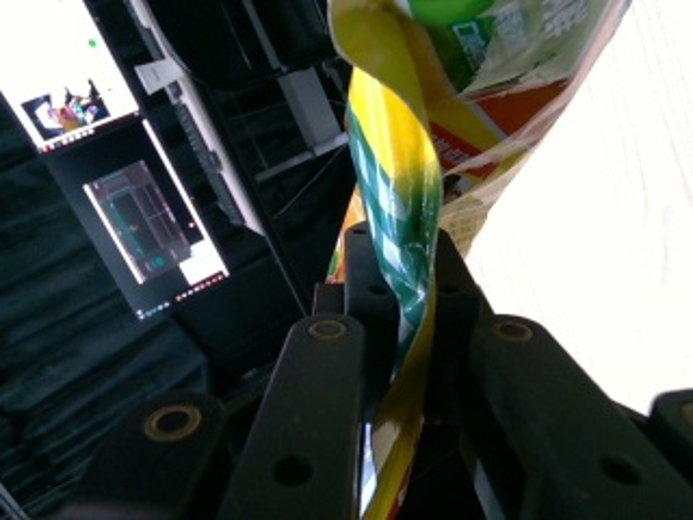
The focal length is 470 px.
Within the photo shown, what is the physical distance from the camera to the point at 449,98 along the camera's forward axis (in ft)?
0.284

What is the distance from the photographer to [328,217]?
83.98 inches

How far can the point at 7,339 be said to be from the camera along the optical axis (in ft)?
6.732

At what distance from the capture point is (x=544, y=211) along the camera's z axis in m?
0.389

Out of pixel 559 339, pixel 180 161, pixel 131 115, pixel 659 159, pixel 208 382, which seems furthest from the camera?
pixel 208 382

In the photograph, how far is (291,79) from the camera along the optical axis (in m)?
1.684

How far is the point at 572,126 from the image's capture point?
321mm

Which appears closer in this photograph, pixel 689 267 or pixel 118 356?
pixel 689 267

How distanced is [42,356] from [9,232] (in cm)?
55.2

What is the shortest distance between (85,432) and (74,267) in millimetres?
785

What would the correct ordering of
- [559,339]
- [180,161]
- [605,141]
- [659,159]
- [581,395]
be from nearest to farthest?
1. [581,395]
2. [659,159]
3. [605,141]
4. [559,339]
5. [180,161]

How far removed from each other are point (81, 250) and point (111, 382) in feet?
2.055

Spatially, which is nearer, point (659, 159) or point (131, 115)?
point (659, 159)

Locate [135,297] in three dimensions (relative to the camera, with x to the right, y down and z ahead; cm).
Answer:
(-76.3, 13.8, 172.6)

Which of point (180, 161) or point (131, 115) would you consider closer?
point (131, 115)

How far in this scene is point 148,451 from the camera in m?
0.056

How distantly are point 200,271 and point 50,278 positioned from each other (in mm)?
780

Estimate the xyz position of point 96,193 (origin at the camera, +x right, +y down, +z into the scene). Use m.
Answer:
(-0.851, -0.225, 1.626)

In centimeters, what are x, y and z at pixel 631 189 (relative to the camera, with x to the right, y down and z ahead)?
(18.8, -4.6, 30.2)

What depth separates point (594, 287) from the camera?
0.380 metres

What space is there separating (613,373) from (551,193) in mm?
177

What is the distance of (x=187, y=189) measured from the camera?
1703mm
